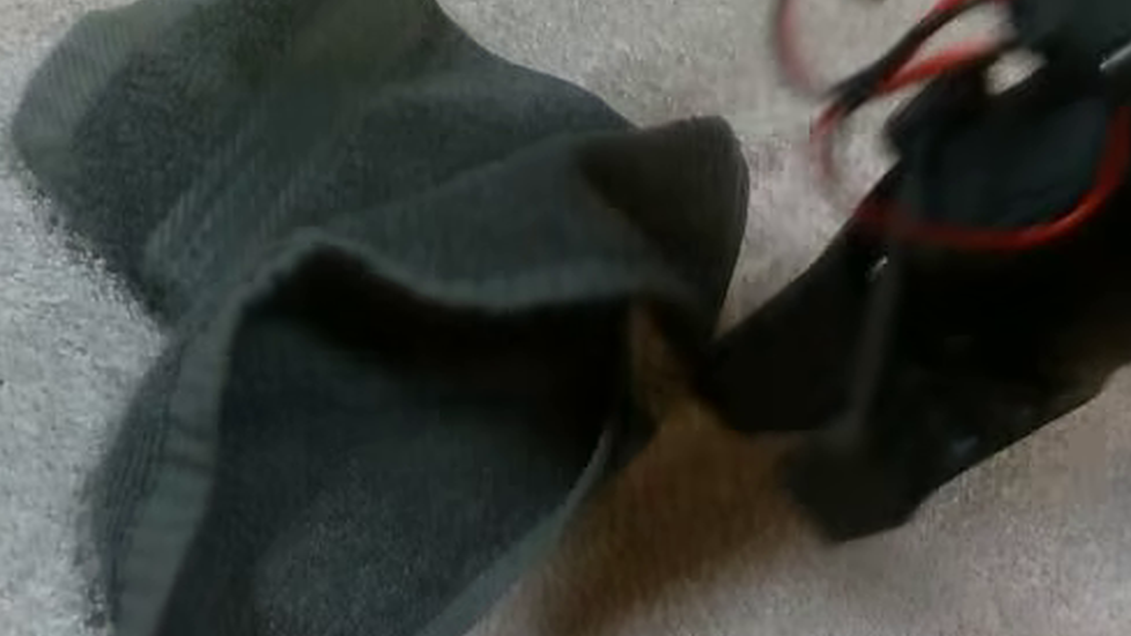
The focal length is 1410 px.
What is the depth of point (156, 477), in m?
0.323
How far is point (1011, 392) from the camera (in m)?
0.275
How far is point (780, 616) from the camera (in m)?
0.370
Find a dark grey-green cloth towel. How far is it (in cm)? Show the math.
Pixel: (392, 237)
Endpoints: (50, 58), (542, 550)
Size in pixels = sqrt((542 - 50)^2 + (550 - 58)^2) = 696 px
Physical size ≈ 17.4 cm
Distance from the camera = focal length * physical size / size in pixels = 1410 * 17.4 / 696 = 35.2 cm
